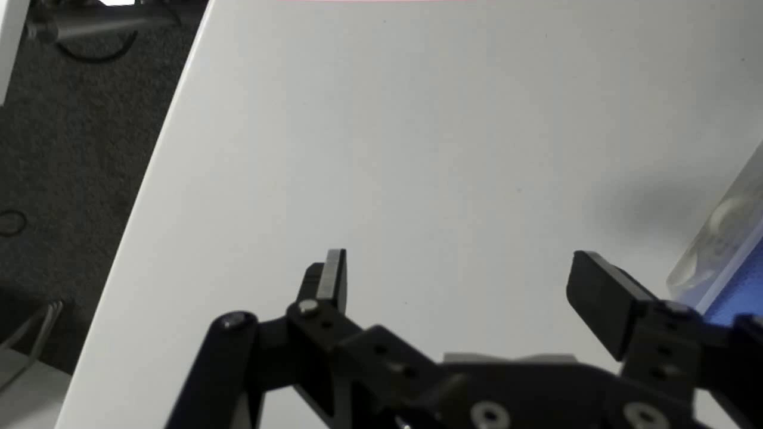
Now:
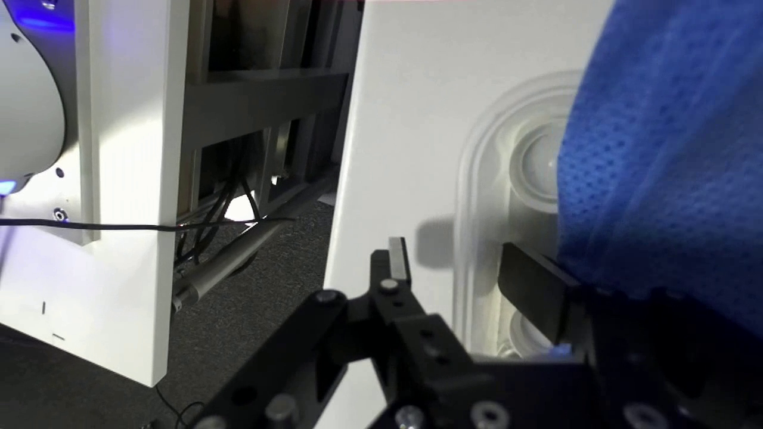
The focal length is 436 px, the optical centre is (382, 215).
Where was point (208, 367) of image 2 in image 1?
[36, 187]
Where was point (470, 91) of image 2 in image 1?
out of view
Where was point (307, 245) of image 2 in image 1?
hidden
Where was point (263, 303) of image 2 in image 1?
[118, 130]
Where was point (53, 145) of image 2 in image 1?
out of view
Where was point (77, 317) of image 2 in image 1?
out of view
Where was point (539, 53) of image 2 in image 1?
out of view
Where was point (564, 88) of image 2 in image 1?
out of view
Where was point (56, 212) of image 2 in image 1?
out of view
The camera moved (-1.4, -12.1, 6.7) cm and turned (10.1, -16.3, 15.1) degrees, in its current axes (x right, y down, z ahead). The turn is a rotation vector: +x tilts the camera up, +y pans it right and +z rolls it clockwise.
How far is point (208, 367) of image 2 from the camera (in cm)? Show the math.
In image 1: (36, 187)
Lens distortion: small
With the camera's turn undone = (36, 187) rotated by (-10.1, 16.3, -15.1) degrees = (212, 326)
Shift in y = 326 - 367 = -41 px
Pixels from centre = 326 - 215 = 111 px
Depth = (focal length * move down - pixels from centre * move ahead) / shift = (436 * (-12.1) - 111 * 6.7) / (-41) = (-5275.6 - 743.7) / (-41) = -6019.3 / (-41) = 146.8 cm
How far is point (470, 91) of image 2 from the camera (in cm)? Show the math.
In image 1: out of view, so can't triangulate
Estimated depth ~ 16.1 cm
